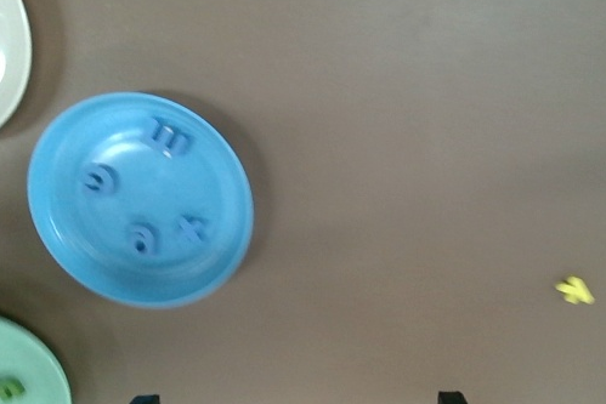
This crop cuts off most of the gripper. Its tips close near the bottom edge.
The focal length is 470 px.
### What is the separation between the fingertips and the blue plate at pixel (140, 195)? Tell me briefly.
Distance is 33.1 centimetres.

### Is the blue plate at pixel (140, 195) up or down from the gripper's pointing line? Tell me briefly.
You'd move up.

